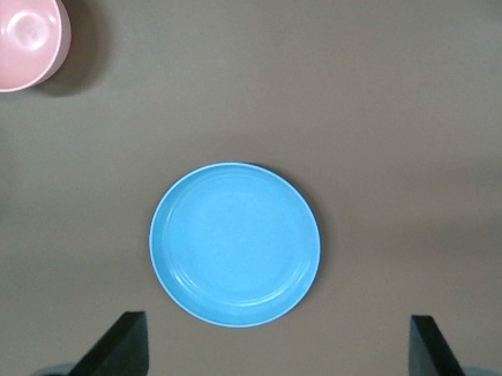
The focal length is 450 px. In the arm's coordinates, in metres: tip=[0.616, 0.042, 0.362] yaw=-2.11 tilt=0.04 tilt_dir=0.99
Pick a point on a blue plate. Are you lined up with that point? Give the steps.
Blue plate: at (237, 243)
Where the gripper would land: (313, 178)
Error right in the picture: about -0.093 m
Error up in the picture: about -0.079 m
Picture right, in the arm's axes = (cos(yaw), sin(yaw)) = (cos(-2.11), sin(-2.11)) = (-0.513, -0.858)
Picture up, in the arm's axes = (-sin(yaw), cos(yaw)) = (0.858, -0.513)
Move = error right * picture right + error up * picture up = -0.093 * (-0.513, -0.858) + (-0.079) * (0.858, -0.513) = (-0.020, 0.120) m
New position = tip + move = (0.616, 0.042) + (-0.020, 0.120) = (0.596, 0.162) m
Length of the move = sqrt((-0.020)^2 + 0.120^2) = 0.122 m
Lined up (within 0.02 m)? 0.122 >= 0.02, so no
